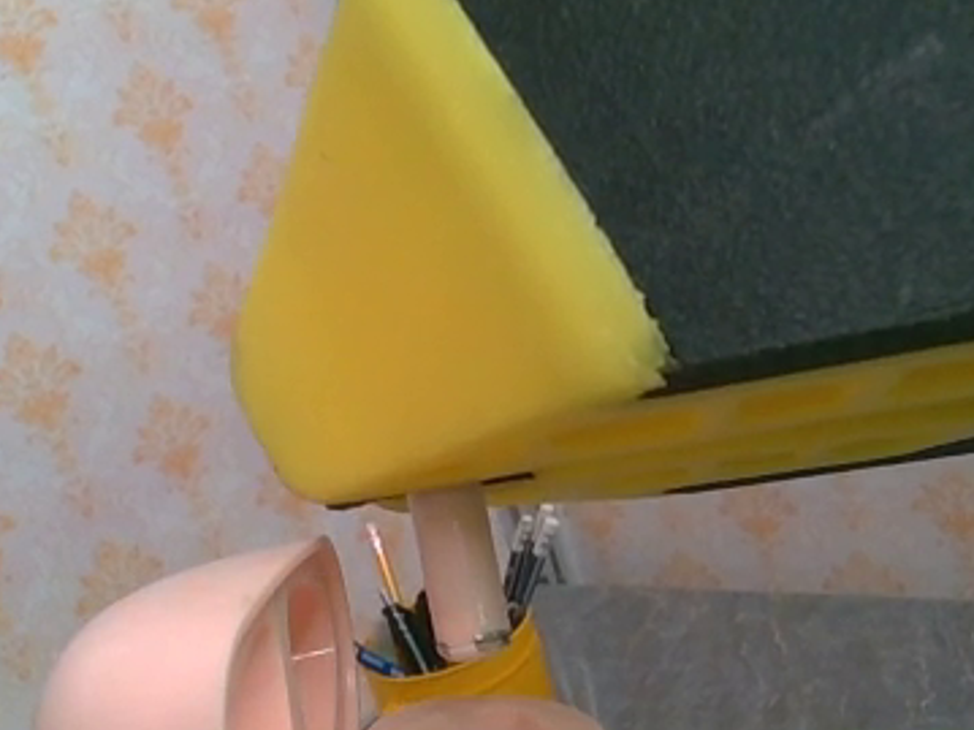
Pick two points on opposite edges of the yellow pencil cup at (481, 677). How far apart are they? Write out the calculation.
Real size ≈ 8.6 cm
Opposite edges: (381, 711), (544, 657)
Apparent size = √((544 − 381)² + (711 − 657)²) = 172 px
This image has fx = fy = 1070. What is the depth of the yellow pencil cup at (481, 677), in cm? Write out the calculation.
Depth = focal length × real size / apparent size = 1070 × 8.6 / 172 = 53.5 cm
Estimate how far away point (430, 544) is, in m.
0.087
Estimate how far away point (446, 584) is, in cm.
8.6
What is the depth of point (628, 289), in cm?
6.1
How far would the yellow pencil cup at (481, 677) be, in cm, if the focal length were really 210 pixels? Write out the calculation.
Depth = focal length × real size / apparent size = 210 × 8.6 / 172 = 10.5 cm
